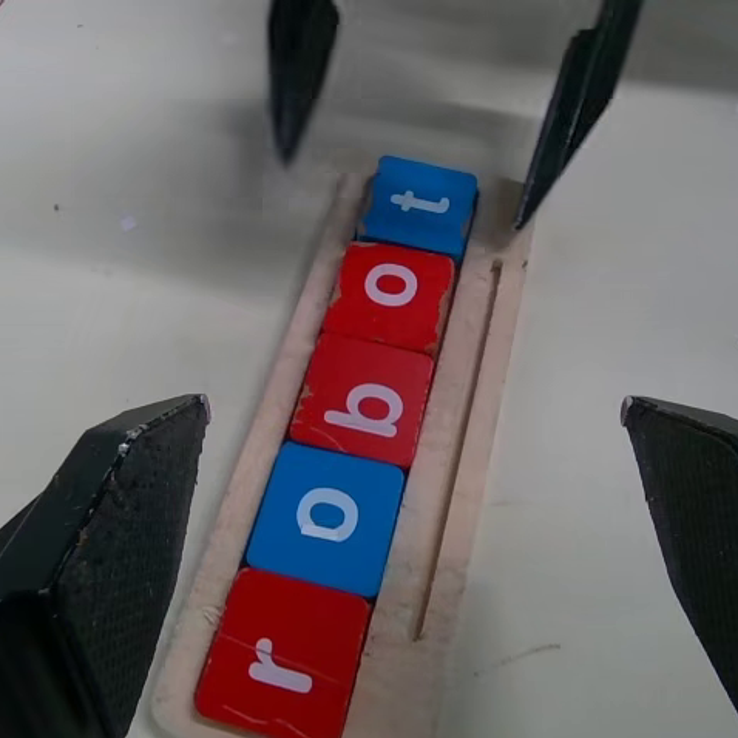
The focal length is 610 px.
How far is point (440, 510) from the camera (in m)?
0.146
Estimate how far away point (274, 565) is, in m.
0.132
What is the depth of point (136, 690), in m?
0.073
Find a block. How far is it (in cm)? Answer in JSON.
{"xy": [277, 680], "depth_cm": 12.1}
